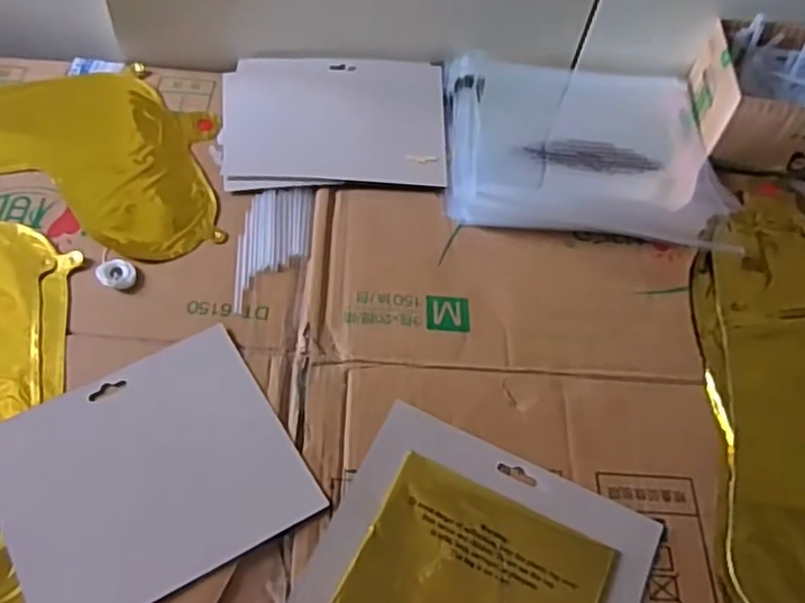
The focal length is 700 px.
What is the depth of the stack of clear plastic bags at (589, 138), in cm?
63.9
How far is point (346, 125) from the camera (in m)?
0.654
